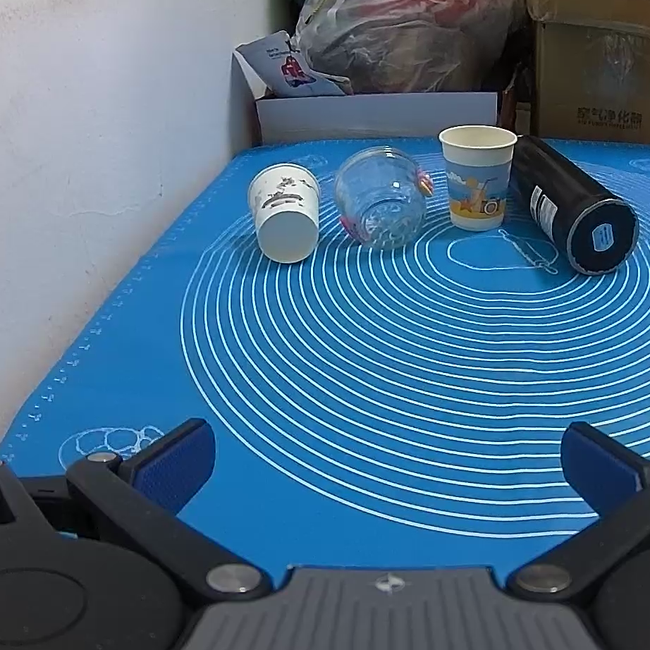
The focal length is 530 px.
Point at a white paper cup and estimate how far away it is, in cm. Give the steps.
Position in the image: (284, 211)
Opposite edges: (251, 213), (319, 213)
Size in pixels = 319 - 251 = 68 px
True size: about 5.7 cm
Depth = focal length * true size / size in pixels = 530 * 5.7 / 68 = 44.4 cm
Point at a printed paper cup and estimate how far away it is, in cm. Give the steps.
Position in the image: (476, 176)
Opposite edges: (447, 178), (509, 178)
Size in pixels = 509 - 447 = 62 px
True size: about 5.5 cm
Depth = focal length * true size / size in pixels = 530 * 5.5 / 62 = 47.0 cm
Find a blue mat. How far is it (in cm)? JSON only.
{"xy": [460, 347], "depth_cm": 34.0}
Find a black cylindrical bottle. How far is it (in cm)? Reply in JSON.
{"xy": [574, 213], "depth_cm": 37.8}
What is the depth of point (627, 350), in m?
0.325
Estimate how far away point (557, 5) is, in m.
0.587
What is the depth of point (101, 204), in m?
0.425
